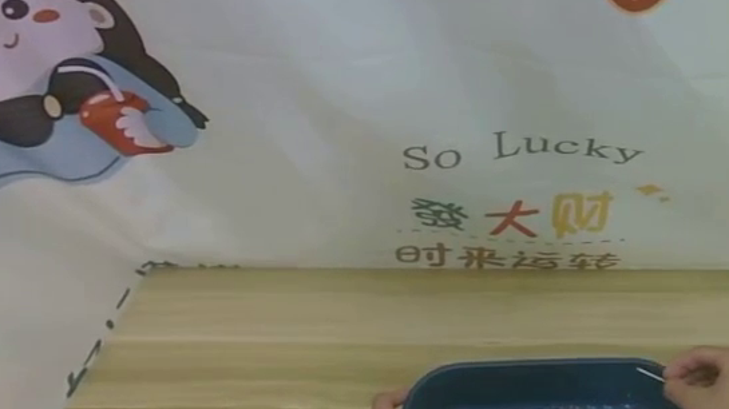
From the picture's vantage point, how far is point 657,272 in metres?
0.754

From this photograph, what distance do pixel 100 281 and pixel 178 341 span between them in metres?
0.107

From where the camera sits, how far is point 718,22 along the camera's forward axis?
436 mm

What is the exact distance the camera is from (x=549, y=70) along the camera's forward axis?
0.508m

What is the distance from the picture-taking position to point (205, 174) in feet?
2.279

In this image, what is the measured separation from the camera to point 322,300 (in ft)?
2.601

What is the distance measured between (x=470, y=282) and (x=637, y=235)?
195 millimetres

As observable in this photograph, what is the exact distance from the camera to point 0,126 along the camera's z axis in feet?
1.973

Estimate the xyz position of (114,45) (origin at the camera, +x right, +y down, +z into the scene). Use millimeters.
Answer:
(-195, -142, 578)

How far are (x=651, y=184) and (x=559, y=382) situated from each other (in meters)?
0.219

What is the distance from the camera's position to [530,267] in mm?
777

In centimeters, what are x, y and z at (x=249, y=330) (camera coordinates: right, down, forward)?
(-11.2, 14.0, 76.9)

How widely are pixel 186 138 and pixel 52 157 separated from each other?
0.350 feet

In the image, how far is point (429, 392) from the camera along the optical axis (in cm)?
67.8

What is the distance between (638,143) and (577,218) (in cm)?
13.0

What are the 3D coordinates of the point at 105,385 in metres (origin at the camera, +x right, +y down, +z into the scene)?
(-0.237, 0.185, 0.742)

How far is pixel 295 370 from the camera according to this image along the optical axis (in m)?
0.714
